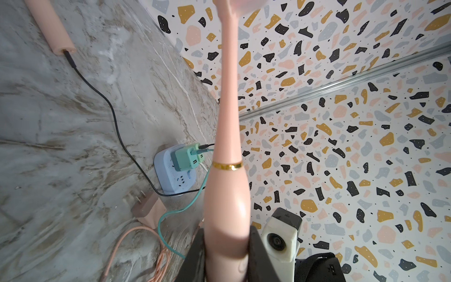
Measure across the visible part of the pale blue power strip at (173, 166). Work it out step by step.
True size: about 9.3 cm
Opposite edges: (166, 148), (183, 191)
Apparent size = sqrt((183 - 166)^2 + (191 - 148)^2) = 46 px
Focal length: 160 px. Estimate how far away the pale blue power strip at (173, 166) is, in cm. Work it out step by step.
Depth = focal length * true size / apparent size = 160 * 9.3 / 46 = 32.3 cm
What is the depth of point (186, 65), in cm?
54.4
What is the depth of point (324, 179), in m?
0.718
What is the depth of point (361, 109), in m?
0.736
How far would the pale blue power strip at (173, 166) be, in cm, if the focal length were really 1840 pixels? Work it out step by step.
Depth = focal length * true size / apparent size = 1840 * 9.3 / 46 = 372.0 cm
